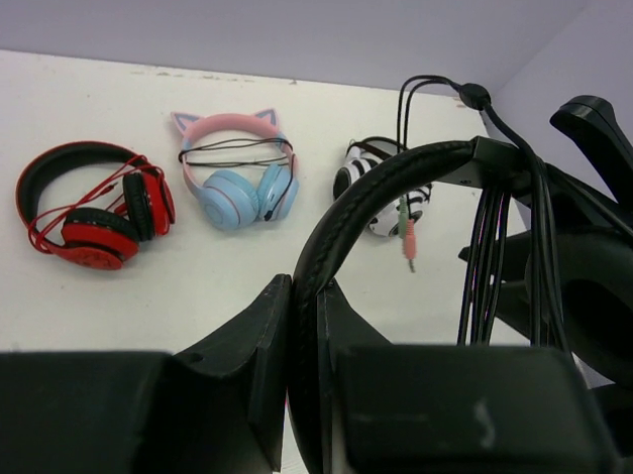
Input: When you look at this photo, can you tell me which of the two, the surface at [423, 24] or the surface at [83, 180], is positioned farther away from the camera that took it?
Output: surface at [423, 24]
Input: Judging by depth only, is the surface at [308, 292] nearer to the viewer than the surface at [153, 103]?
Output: Yes.
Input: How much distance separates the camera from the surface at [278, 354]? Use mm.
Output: 98
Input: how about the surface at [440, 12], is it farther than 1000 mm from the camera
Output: No.
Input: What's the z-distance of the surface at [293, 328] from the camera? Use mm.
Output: 121
